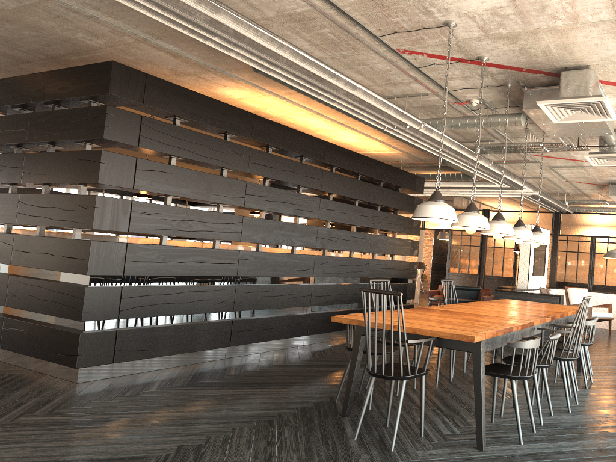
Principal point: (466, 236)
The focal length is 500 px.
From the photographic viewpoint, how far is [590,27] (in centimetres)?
379

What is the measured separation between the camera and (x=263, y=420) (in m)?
3.63

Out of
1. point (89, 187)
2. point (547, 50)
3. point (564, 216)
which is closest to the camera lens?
point (547, 50)

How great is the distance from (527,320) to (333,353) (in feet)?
9.72

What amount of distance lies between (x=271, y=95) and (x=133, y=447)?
169 inches

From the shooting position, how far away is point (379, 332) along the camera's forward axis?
3.65 meters

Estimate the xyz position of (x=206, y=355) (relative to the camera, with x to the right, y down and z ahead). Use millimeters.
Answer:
(-2749, 1268, 5298)

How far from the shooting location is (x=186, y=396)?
407cm

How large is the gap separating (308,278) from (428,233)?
13139mm

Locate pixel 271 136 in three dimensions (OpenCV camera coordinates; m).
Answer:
(-2.30, -1.16, 5.87)

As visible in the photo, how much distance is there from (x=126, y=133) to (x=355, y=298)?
12.6 ft

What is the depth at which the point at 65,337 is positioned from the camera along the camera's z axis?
4226 mm

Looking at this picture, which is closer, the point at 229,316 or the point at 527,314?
the point at 527,314

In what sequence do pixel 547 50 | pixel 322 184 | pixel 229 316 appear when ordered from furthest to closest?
pixel 322 184, pixel 229 316, pixel 547 50

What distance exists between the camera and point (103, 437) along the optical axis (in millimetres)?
3122

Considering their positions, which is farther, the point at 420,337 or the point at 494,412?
the point at 494,412

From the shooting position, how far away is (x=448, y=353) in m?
6.85

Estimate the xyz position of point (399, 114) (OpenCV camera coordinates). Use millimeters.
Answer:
(-700, -1250, 5152)

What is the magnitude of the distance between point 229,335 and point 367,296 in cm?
251

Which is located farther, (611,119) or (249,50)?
(611,119)

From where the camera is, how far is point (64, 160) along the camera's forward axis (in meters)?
4.45

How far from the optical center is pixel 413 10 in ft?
12.3

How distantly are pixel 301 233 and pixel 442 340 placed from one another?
3.54 m
